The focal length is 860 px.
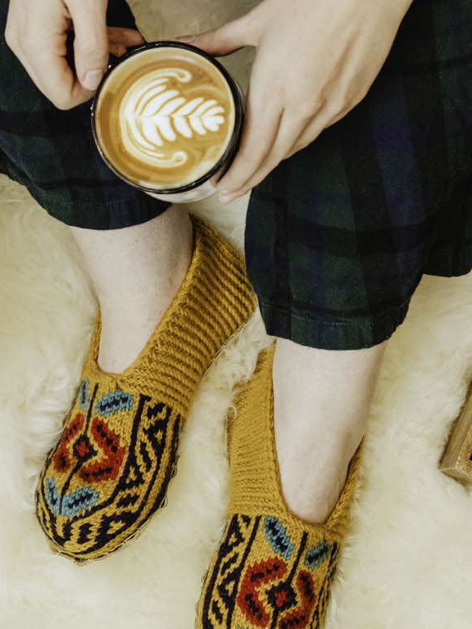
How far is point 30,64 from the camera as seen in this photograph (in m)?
0.56

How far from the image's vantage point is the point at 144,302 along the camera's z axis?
2.57ft

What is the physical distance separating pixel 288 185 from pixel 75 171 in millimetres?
162

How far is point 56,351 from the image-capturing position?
86cm

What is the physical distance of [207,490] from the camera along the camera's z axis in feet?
2.87

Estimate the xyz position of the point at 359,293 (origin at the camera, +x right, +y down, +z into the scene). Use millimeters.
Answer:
(89, -16, 629)

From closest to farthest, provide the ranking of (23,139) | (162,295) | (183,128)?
(183,128) < (23,139) < (162,295)

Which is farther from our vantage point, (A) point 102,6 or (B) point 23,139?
(B) point 23,139

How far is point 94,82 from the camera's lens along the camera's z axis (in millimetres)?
559

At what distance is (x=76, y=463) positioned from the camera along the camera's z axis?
0.81 meters

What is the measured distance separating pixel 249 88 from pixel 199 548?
0.50 metres

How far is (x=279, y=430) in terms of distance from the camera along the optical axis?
79 cm

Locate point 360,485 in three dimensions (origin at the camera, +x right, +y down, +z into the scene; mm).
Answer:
(124, 169, 879)

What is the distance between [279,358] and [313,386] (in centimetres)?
6

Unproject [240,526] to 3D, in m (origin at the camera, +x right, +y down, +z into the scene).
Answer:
(0.00, 0.20, 0.82)

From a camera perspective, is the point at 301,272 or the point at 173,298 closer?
the point at 301,272

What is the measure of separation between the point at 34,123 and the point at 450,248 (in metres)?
0.33

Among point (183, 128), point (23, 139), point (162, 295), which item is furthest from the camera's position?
point (162, 295)

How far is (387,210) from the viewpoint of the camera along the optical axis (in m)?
0.60

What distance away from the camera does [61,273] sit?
2.82 ft

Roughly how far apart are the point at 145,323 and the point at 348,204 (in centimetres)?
27

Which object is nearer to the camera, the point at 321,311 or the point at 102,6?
the point at 102,6

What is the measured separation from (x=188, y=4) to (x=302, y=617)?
1.96 ft
